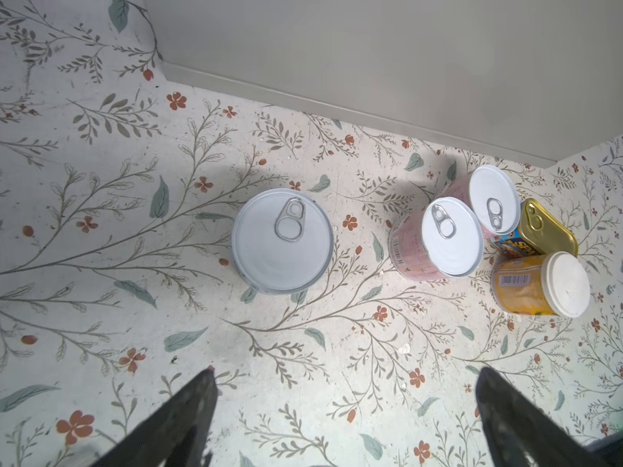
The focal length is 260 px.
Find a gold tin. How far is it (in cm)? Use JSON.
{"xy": [540, 236], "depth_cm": 32.2}
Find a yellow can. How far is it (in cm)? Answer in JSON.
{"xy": [540, 284], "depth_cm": 28.1}
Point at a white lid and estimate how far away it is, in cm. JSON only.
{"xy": [454, 251], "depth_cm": 25.3}
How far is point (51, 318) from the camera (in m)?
0.185
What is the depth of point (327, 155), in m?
0.292
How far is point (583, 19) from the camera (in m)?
0.197
